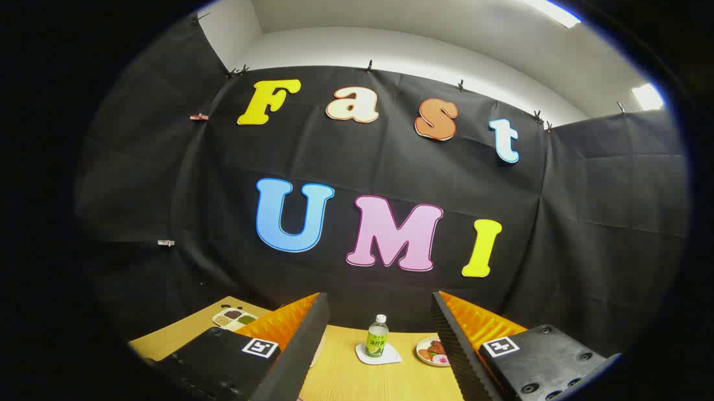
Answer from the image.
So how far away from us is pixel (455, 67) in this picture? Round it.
Its depth is about 88 cm.
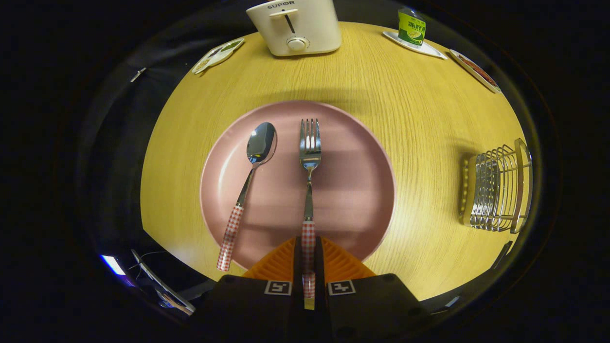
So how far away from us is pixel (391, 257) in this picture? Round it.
Its depth is about 13 cm.
